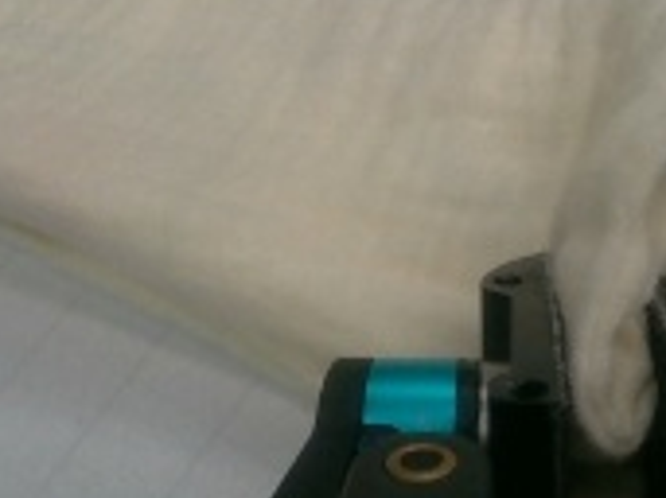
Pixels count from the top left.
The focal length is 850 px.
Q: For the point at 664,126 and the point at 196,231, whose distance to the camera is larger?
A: The point at 196,231
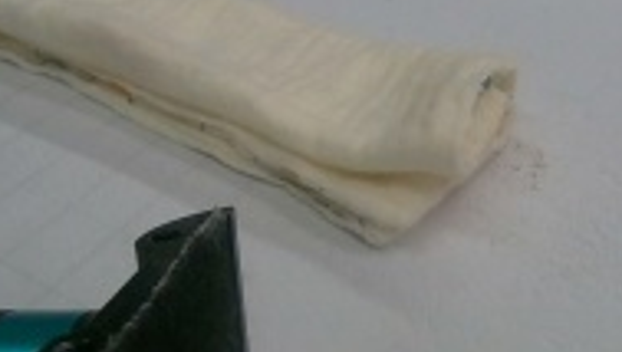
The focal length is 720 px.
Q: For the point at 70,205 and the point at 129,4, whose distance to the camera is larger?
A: The point at 129,4
